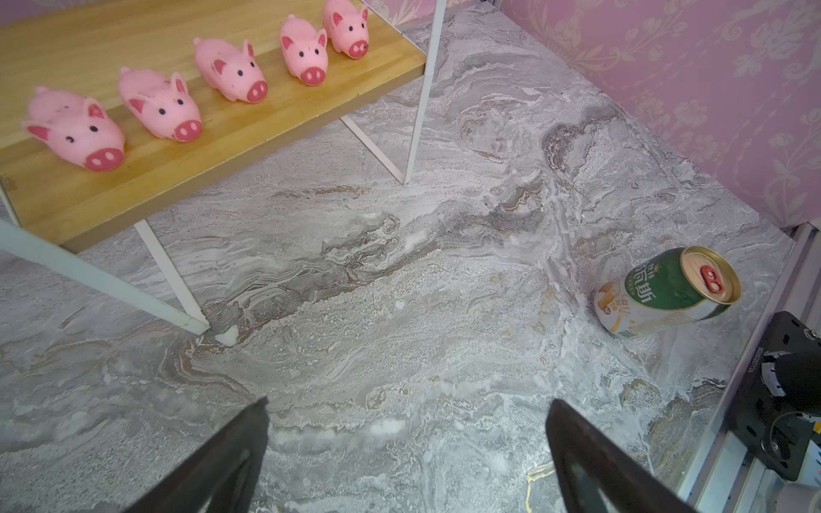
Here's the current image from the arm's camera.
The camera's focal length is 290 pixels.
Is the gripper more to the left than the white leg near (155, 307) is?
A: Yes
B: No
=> B
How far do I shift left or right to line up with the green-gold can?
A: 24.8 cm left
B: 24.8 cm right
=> B
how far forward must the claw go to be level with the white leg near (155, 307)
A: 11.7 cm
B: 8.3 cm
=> A
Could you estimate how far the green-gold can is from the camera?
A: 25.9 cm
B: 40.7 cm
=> A
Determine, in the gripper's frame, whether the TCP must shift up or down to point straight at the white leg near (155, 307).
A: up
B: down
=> B
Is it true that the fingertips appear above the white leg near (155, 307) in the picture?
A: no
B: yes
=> A
